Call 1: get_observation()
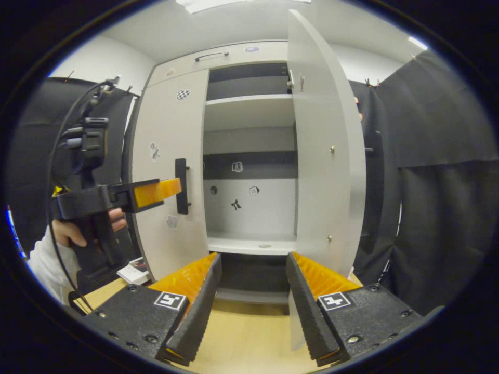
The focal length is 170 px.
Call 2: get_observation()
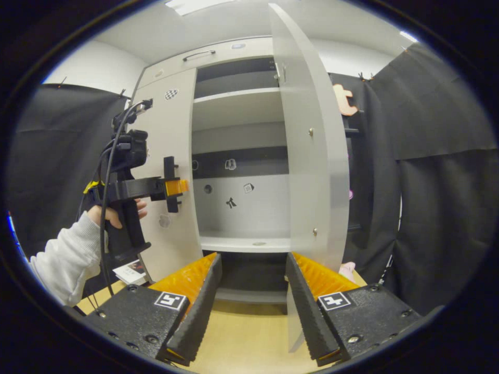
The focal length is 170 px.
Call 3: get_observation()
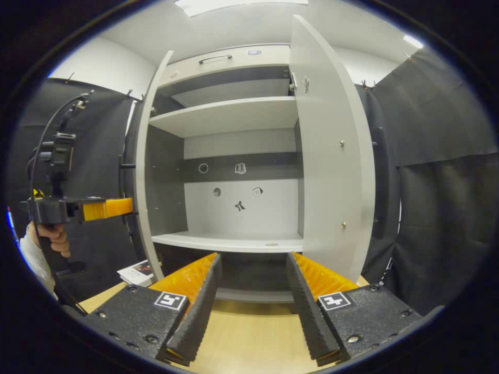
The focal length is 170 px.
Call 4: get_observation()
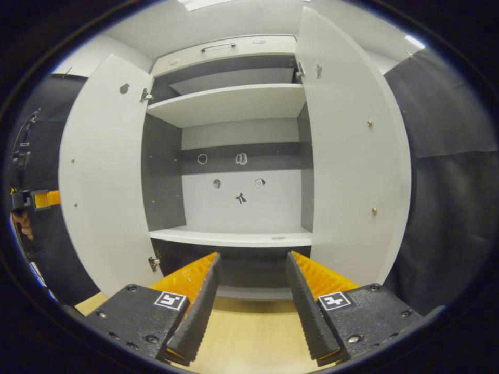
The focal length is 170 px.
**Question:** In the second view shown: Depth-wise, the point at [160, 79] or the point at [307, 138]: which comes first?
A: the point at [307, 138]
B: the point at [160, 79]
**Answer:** A

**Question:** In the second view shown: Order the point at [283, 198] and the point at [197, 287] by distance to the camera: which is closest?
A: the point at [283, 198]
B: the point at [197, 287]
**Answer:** B

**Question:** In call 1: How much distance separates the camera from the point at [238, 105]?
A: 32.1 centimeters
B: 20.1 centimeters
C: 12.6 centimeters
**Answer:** A

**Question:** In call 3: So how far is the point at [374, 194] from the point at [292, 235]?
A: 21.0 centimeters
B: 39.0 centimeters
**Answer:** B

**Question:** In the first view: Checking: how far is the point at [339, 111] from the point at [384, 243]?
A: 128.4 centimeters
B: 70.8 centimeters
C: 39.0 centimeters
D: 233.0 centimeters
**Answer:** B

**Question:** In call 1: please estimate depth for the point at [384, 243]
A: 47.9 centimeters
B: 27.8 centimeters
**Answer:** A

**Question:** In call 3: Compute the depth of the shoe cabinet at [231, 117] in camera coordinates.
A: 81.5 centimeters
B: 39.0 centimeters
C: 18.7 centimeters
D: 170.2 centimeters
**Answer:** B

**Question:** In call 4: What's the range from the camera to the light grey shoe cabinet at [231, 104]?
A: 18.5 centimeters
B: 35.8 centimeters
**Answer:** B

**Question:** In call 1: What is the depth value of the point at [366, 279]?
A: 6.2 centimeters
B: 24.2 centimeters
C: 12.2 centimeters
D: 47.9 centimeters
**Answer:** D

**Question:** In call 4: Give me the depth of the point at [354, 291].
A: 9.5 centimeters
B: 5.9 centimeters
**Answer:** B

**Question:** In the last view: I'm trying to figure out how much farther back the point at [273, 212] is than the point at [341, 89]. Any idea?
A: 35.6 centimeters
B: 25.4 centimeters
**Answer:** A

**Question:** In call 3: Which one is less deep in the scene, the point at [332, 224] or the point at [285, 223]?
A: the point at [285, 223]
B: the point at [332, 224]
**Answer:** B

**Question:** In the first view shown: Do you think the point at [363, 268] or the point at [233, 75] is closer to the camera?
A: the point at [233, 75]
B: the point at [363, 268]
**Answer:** A

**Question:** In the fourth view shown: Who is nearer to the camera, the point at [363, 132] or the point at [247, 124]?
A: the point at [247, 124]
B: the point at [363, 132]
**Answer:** B

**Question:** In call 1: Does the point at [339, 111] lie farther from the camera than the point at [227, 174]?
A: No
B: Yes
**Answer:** A

